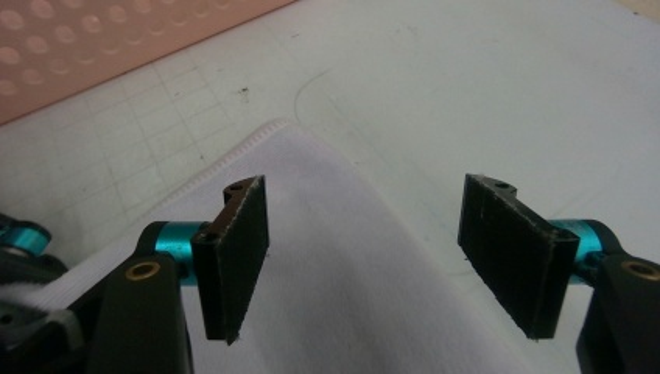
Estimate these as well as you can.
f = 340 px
Operator: distance from point (33, 295) to point (235, 279)?
A: 11.4 cm B: 16.4 cm C: 7.9 cm
Robot: A
Operator: checking depth order, point (235, 279) or point (280, 209) nearer the camera?
A: point (235, 279) B: point (280, 209)
Robot: A
Operator: I want to know how far point (266, 16) is from the camera.
A: 37.3 cm B: 24.6 cm C: 56.6 cm D: 16.2 cm
Robot: B
Operator: How far are point (212, 25) and point (266, 16) from each other?
A: 4.1 cm B: 0.9 cm C: 1.9 cm
Robot: A
Operator: Distance from camera to point (27, 103): does it exceed 10 cm?
A: No B: Yes
Robot: B
Operator: Checking: how far is point (84, 131) from my camera right now?
A: 20.3 cm B: 39.2 cm
Robot: A
Operator: Point (33, 295) vs point (212, 25): is the first one farther from the camera?
A: Yes B: No
Robot: B
